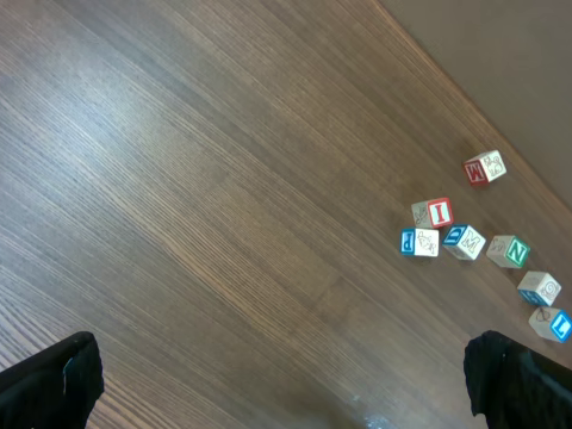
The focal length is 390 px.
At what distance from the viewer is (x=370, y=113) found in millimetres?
458

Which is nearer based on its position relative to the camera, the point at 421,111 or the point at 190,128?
the point at 190,128

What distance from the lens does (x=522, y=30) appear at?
0.39 metres

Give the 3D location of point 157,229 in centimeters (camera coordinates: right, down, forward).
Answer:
(-12.7, 1.5, 38.7)

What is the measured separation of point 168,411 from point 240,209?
21.1 centimetres

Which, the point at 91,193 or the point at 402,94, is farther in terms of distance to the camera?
the point at 402,94

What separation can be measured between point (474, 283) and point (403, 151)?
0.19m

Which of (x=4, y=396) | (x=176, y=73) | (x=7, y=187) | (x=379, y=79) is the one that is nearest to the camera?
(x=4, y=396)

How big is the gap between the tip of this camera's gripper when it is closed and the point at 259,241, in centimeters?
31.8

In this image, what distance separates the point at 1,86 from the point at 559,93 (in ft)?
1.87

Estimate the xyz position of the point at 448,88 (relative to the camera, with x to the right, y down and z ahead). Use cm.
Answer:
(20.8, -16.1, 49.0)

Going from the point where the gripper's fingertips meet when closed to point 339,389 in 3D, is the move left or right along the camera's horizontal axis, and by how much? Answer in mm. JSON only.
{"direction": "right", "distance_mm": 58}

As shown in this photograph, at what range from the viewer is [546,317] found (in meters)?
0.47

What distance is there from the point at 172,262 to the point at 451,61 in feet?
1.34

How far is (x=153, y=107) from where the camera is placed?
1.298 feet

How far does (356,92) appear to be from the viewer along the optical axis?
456 millimetres

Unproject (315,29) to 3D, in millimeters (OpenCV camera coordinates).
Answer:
(34, -216, 450)

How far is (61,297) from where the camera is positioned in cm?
36.1

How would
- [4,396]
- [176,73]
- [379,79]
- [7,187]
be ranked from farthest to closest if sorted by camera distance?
[379,79]
[176,73]
[7,187]
[4,396]

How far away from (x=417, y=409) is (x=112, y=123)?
1.499 feet

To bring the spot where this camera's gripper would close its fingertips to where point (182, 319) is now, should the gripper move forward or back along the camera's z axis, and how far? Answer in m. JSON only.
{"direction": "forward", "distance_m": 0.291}

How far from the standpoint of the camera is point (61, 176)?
36.9 cm

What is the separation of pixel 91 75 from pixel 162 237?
17.5 centimetres

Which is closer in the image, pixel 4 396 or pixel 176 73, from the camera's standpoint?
pixel 4 396

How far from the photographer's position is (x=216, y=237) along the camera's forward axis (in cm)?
40.1

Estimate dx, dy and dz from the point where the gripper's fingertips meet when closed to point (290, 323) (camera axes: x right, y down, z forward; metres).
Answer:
(0.004, 0.082, 0.318)

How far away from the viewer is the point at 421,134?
0.47 m
